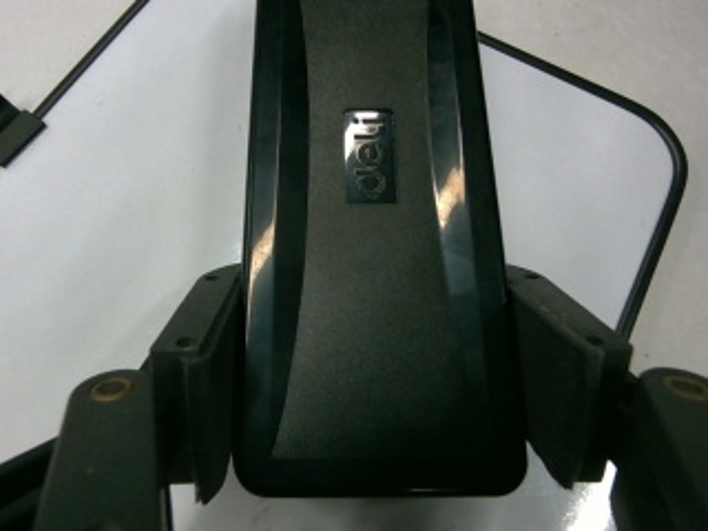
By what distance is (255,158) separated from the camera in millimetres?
87

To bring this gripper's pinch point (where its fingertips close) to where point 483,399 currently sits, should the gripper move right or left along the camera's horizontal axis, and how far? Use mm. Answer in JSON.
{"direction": "right", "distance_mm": 17}

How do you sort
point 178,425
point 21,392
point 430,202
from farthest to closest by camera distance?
point 21,392 → point 430,202 → point 178,425

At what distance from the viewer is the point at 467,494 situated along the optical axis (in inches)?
2.92

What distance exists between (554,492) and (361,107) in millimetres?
89

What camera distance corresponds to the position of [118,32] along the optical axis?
0.14 m

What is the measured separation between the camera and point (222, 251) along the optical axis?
12.0cm

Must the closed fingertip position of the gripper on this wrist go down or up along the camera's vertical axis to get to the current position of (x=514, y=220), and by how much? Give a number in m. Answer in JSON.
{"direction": "up", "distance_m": 0.019}

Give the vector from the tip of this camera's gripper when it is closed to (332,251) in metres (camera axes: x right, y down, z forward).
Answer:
(-0.007, -0.010, -0.032)

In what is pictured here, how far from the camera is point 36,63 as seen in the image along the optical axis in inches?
5.48

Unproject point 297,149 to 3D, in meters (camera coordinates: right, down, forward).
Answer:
(-0.010, -0.021, 0.087)

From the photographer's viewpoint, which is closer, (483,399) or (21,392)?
(483,399)

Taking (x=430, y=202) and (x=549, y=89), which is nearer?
(x=430, y=202)

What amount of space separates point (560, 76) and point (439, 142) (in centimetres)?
7.3

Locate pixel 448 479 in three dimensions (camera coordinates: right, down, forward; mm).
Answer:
(14, 33, 74)

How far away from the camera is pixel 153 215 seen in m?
0.12

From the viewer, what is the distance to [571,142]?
0.13 m

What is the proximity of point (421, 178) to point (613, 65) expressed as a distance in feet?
0.33

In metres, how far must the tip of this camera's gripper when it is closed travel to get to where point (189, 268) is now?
0.04

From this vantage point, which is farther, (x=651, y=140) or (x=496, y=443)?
(x=651, y=140)

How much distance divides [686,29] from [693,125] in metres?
0.04

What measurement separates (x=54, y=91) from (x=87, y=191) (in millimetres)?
34

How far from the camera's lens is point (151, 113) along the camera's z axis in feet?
0.43

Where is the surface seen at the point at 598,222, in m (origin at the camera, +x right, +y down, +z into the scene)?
(0.062, -0.011, 0.126)

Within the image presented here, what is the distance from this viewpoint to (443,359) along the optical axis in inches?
3.08

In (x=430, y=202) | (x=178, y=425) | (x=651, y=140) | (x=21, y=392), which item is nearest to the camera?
(x=178, y=425)
